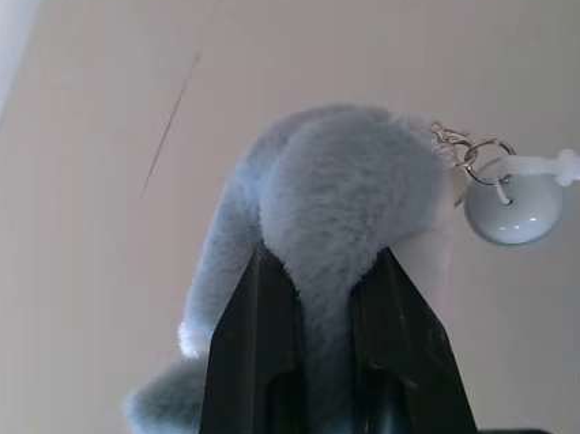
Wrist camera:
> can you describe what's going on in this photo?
a black gripper is reaching in from the bottom and has a soft grey-blue fluffy item between its fingers. silver rings and a shiny pale round piece with a white plastic loop are off to the right. it's all over a plain light surface with a thin dark line on the left.
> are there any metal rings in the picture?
yes, there are some silver metal rings on the right side.
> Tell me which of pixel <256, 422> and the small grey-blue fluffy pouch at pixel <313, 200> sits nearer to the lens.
Pixel <256, 422>
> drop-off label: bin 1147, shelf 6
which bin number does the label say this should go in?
it should go in bin 1147.
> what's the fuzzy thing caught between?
the two black gripper fingers
